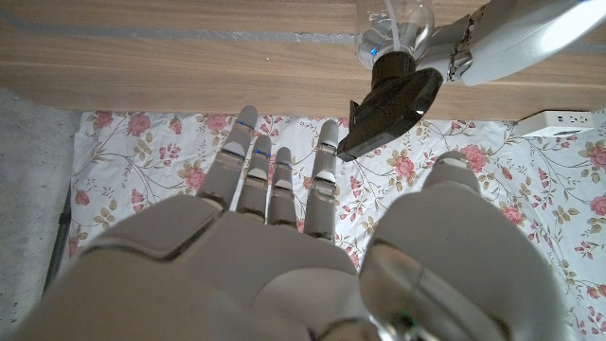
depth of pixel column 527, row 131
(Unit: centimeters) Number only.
61.0

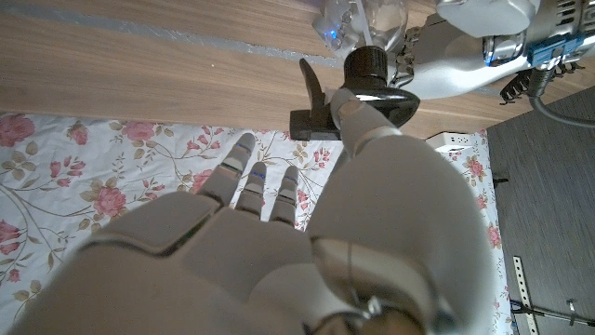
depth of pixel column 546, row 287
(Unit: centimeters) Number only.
137.4

